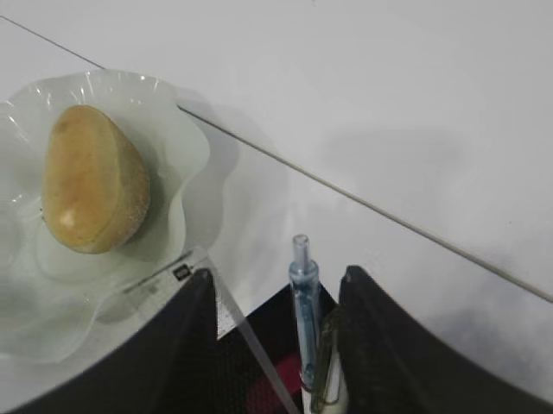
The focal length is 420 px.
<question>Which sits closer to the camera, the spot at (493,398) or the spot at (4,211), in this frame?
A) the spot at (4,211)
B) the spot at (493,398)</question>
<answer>B</answer>
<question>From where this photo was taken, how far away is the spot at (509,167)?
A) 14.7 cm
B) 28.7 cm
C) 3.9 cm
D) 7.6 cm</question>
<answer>B</answer>
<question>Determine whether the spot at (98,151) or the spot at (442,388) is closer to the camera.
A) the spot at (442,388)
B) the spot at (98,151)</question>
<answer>A</answer>
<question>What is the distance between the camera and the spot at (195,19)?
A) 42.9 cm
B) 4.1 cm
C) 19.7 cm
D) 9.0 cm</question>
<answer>A</answer>
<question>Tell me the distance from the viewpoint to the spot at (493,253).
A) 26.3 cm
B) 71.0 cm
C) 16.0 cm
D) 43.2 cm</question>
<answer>A</answer>
